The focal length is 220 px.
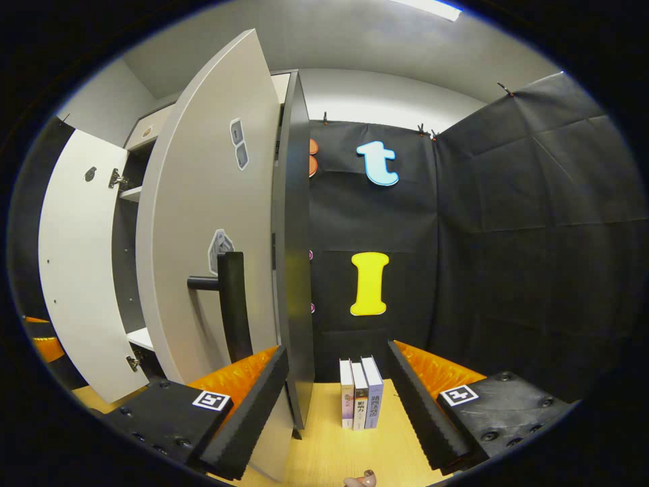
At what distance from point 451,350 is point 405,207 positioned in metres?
0.814

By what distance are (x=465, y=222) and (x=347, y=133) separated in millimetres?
782

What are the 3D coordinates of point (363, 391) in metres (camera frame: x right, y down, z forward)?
(0.091, 0.402, 0.400)

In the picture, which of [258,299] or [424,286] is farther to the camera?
[424,286]

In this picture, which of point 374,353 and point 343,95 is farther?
point 343,95

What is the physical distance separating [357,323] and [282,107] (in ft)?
3.173

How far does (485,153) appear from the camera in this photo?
66.8cm

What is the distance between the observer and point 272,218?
336mm

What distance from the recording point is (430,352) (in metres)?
0.881

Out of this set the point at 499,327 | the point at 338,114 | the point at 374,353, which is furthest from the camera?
the point at 338,114

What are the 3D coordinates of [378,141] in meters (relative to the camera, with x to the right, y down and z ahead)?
(0.282, -0.619, 1.014)

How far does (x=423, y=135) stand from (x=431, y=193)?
43.3 centimetres

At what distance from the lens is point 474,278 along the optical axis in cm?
73.4

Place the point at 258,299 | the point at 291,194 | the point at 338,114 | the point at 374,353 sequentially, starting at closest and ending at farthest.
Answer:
the point at 258,299, the point at 291,194, the point at 374,353, the point at 338,114

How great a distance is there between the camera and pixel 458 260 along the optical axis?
0.833 meters

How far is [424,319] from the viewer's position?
930 mm

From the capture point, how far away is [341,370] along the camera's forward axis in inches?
20.30

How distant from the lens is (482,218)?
2.360 feet

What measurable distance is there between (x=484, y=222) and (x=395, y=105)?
0.998 metres

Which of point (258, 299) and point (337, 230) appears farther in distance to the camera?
point (337, 230)

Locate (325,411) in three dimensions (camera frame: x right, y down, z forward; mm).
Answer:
(-2, 630, 510)

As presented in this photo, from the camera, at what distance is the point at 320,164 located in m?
0.994

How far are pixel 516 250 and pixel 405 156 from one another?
762 millimetres
